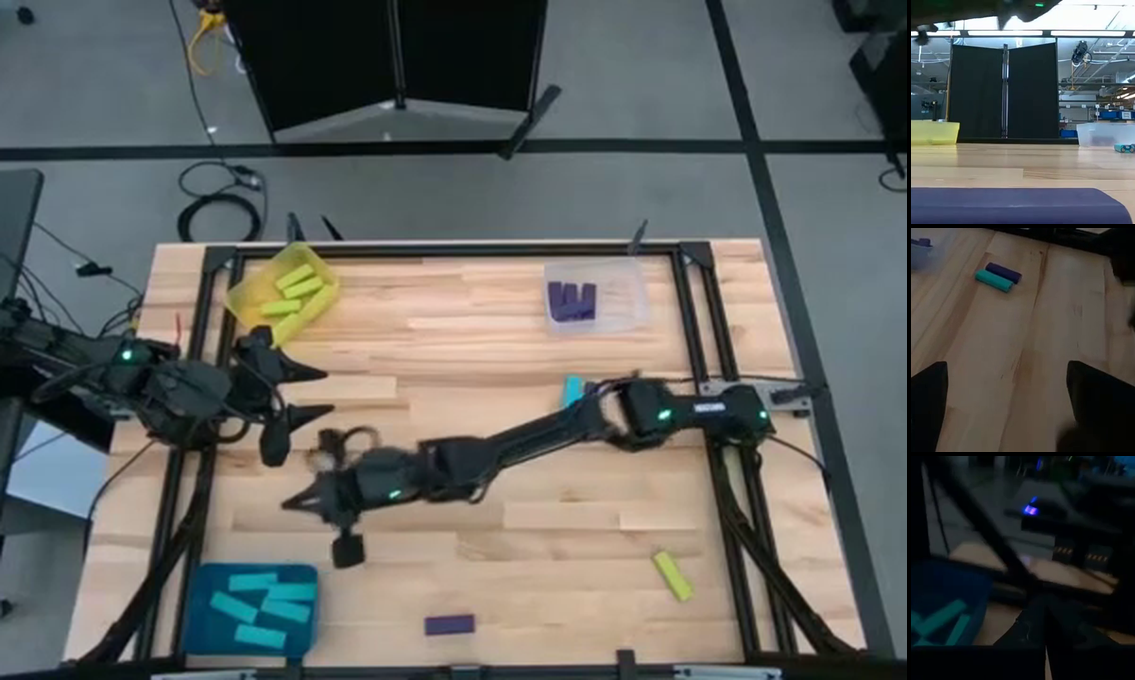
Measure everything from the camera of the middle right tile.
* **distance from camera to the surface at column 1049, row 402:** 386 mm
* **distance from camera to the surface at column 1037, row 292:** 548 mm
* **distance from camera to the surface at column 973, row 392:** 369 mm
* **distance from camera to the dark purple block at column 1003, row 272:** 545 mm
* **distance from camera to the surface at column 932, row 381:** 82 mm
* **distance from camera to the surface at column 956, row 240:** 624 mm
